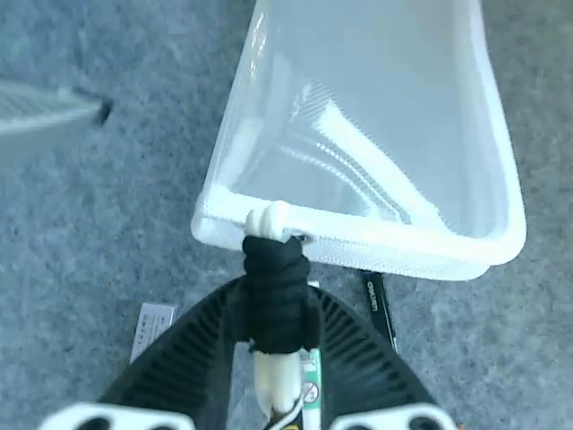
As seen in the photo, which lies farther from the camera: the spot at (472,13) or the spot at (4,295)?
spot at (472,13)

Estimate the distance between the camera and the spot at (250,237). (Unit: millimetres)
118

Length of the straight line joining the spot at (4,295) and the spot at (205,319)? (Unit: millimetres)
148

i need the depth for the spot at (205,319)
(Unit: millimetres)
106

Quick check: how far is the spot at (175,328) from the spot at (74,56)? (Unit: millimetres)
187

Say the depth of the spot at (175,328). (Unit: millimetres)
100

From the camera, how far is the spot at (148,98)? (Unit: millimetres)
220

